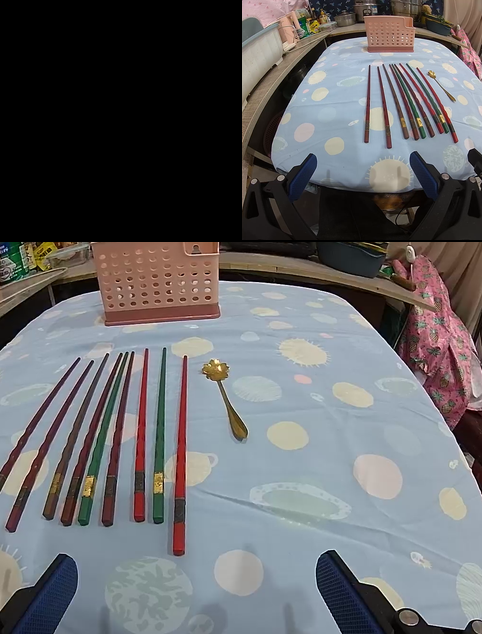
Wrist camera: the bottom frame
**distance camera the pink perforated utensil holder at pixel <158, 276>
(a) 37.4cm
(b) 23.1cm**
a

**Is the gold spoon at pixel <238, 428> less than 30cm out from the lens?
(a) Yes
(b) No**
a

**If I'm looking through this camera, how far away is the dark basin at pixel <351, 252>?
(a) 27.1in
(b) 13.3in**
a

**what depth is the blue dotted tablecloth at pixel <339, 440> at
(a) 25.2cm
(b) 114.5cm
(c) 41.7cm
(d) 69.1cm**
a

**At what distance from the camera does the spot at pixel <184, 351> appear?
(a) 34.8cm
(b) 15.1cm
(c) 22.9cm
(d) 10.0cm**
a

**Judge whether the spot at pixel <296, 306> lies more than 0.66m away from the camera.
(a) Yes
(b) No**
b

